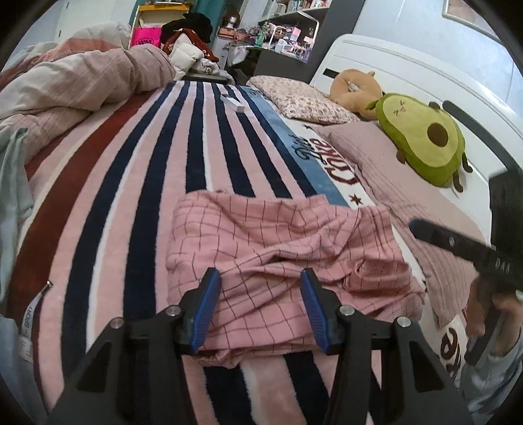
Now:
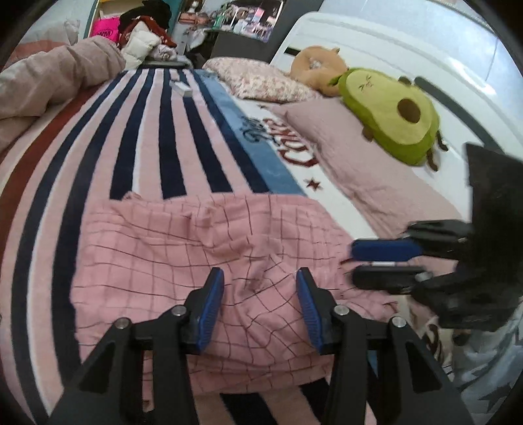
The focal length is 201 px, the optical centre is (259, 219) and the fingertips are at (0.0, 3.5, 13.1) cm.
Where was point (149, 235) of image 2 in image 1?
[247, 220]
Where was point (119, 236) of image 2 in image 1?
[219, 218]
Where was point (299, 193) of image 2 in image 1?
[346, 206]
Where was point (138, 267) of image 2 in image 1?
[241, 242]
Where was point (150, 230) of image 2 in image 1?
[248, 216]
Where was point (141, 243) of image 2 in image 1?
[237, 226]
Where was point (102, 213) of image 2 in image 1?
[197, 200]
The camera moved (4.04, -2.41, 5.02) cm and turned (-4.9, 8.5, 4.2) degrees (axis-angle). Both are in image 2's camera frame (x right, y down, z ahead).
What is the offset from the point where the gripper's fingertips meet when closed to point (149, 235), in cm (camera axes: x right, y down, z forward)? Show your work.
Same point in image 1: (247, 220)
Lens distortion: too large to triangulate
Estimated depth ≈ 13.5 cm
Right of the camera ≈ -8.3 cm
Down from the camera ≈ 1.2 cm
Offset = (right, down, depth) − fingertips = (-8.3, 1.2, 13.5) − (0.0, 3.5, 13.1) = (-8.3, -2.3, 0.4) cm
Between the fingers? no
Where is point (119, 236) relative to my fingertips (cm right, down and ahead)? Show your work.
Same point in image 1: (219, 218)
Lens distortion: too large to triangulate
Estimated depth ≈ 11.9 cm
Right of the camera ≈ -10.2 cm
Down from the camera ≈ 1.2 cm
Offset = (right, down, depth) − fingertips = (-10.2, 1.2, 11.9) − (0.0, 3.5, 13.1) = (-10.2, -2.3, -1.2) cm
Between the fingers? no
